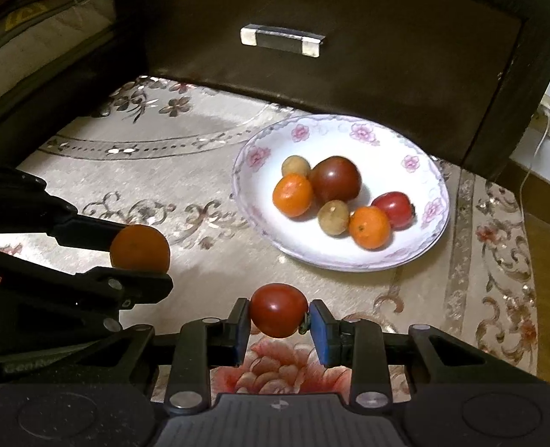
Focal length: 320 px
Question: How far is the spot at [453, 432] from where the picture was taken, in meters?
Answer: The camera is 0.041m from the spot at [453, 432].

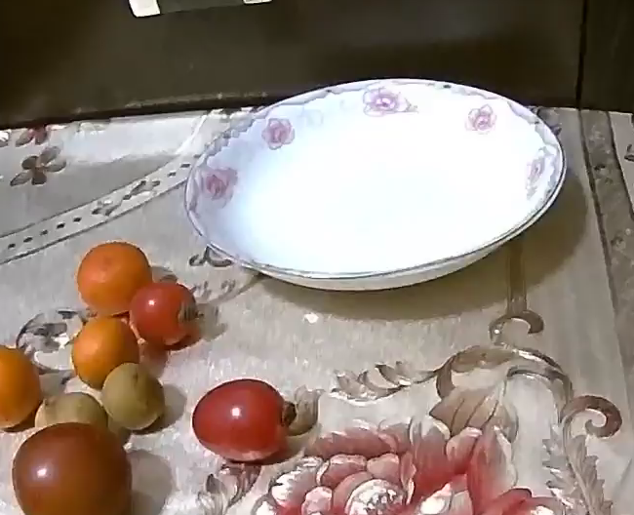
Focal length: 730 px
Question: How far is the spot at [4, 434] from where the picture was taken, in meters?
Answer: The camera is 0.282m from the spot at [4, 434].

